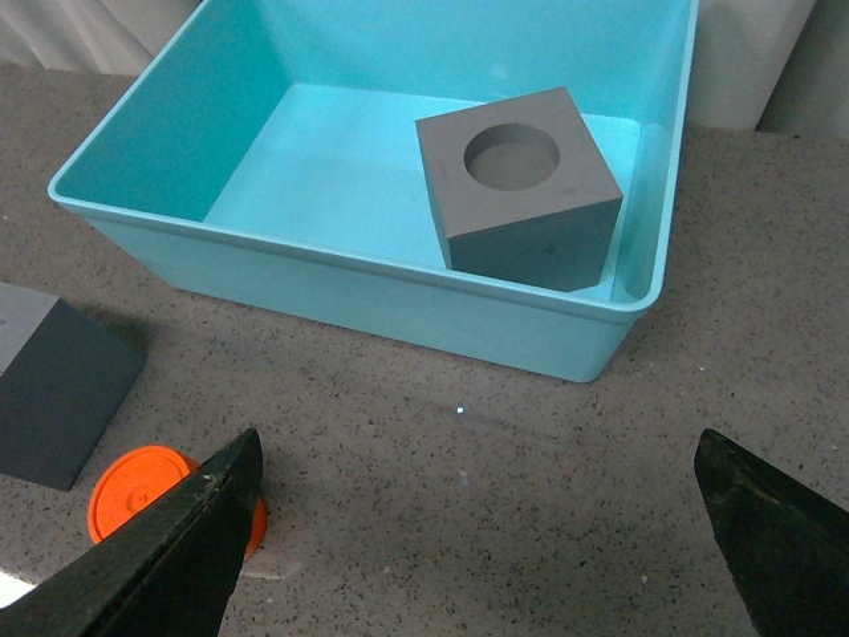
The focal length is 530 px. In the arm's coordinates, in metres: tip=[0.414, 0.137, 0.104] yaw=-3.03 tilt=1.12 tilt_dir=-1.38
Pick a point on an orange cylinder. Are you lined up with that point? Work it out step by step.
Orange cylinder: at (139, 494)
Going straight down, the gripper lands at: (499, 586)
Error right in the picture ≈ -0.145 m
Error up in the picture ≈ 0.024 m
Picture right, in the arm's axes = (cos(yaw), sin(yaw)) = (cos(-3.03), sin(-3.03)) = (-0.994, -0.111)
Picture up, in the arm's axes = (-sin(yaw), cos(yaw)) = (0.111, -0.994)
Move = error right · picture right + error up · picture up = -0.145 · (-0.994, -0.111) + 0.024 · (0.111, -0.994) = (0.147, -0.008) m
New position = tip + move = (0.414, 0.137) + (0.147, -0.008) = (0.561, 0.129) m
Distance to move = √(0.147² + (-0.008)²) = 0.147 m
Lined up (within 0.02 m)? 0.147 ≥ 0.02, so no
